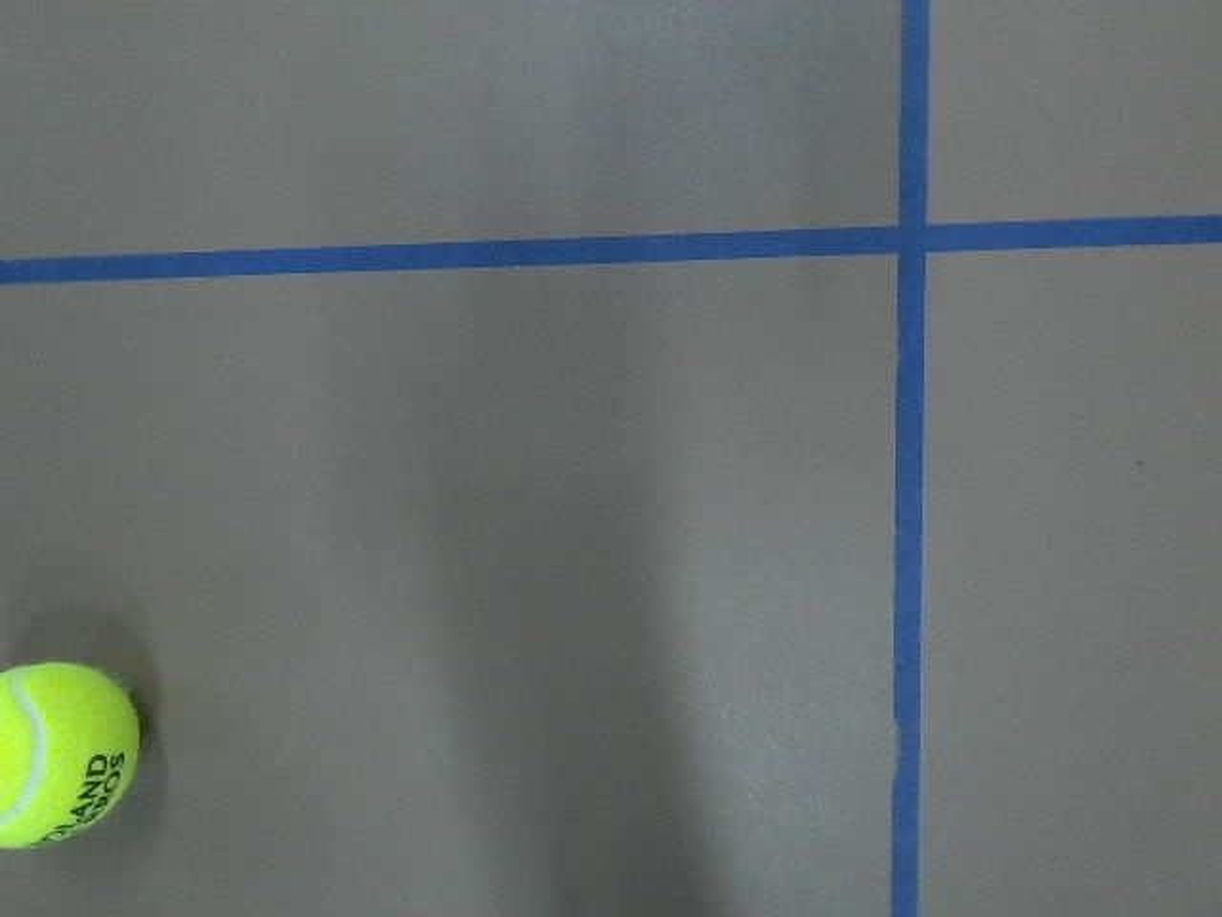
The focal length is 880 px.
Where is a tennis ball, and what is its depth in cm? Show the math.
Location: (69, 726)
Edge pixels: (69, 663), (69, 835)
Size in the image = 835 - 663 = 172 px
Physical size: about 6.4 cm
Depth = focal length * physical size / size in the image = 880 * 6.4 / 172 = 32.7 cm
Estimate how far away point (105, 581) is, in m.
0.370
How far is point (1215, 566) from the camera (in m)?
0.322
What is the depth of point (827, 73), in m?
0.323
